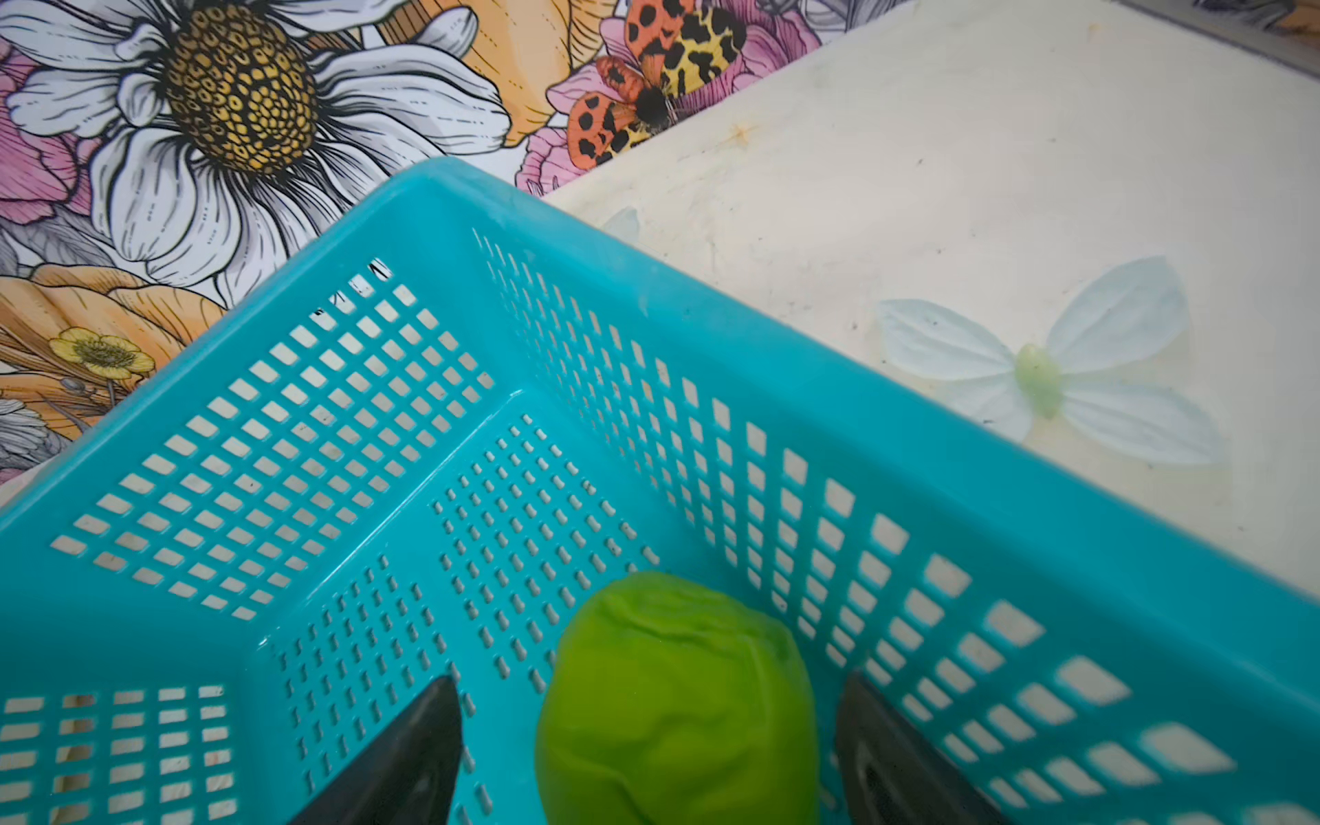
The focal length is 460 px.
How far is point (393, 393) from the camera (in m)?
0.227
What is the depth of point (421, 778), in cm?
7.5
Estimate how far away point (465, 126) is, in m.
0.347
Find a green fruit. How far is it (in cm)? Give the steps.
Pixel: (676, 734)
Edge pixels: (546, 698), (812, 698)
Apparent span = 812 - 546 = 266 px
Real span ≈ 6.0 cm
Distance = focal length * real span / apparent span = 460 * 6.0 / 266 = 10.4 cm
